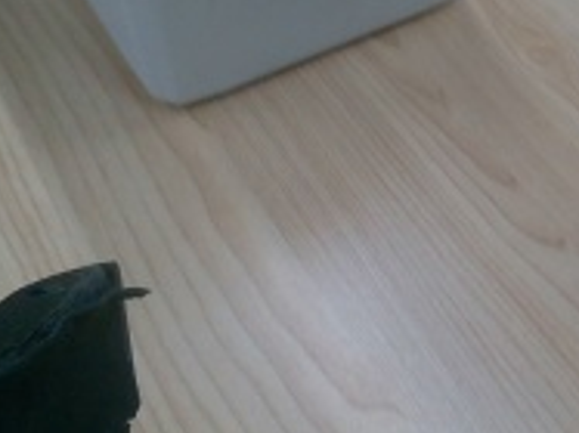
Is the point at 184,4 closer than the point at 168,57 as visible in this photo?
Yes

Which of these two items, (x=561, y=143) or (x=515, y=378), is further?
(x=561, y=143)

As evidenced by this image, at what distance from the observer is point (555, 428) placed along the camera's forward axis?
0.227 meters

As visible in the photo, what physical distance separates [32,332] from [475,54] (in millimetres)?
268

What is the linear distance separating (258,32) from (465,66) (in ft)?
0.326

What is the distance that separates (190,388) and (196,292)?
0.035 meters

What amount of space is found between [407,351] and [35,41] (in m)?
0.197

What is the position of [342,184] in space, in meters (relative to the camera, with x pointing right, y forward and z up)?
(0.022, 0.271, 0.013)

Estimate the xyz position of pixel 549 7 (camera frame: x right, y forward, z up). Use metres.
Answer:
(0.127, 0.317, 0.103)

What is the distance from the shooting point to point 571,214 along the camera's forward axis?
26.6 centimetres

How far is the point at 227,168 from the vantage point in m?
0.273

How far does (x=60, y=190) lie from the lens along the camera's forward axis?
0.268m

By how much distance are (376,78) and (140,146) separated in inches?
4.01

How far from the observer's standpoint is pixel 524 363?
0.238 meters

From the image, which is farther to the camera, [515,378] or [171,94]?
[171,94]

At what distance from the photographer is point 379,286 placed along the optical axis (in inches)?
9.90

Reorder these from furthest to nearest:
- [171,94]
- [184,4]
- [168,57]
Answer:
[171,94] > [168,57] > [184,4]

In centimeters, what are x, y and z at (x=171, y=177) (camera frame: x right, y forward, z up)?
(-4.4, 27.1, 1.5)

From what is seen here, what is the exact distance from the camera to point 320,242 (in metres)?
0.259

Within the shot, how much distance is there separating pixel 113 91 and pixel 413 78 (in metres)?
0.125

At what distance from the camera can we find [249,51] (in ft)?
0.865

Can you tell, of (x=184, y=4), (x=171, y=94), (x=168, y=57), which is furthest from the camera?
(x=171, y=94)

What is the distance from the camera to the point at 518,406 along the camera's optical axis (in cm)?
23.1
